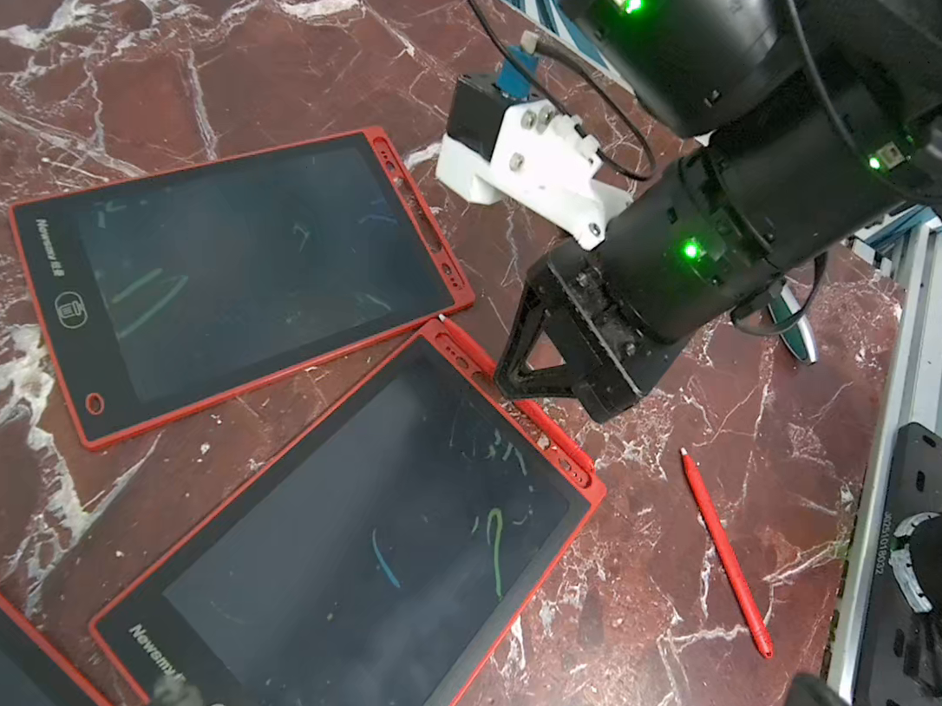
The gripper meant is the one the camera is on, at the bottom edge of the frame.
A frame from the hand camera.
The z-distance from the camera to the tablet at pixel (x=212, y=276) is 33.5 cm.
The red stylus at pixel (x=693, y=471) is located 29.9 cm from the end effector's fingertips.
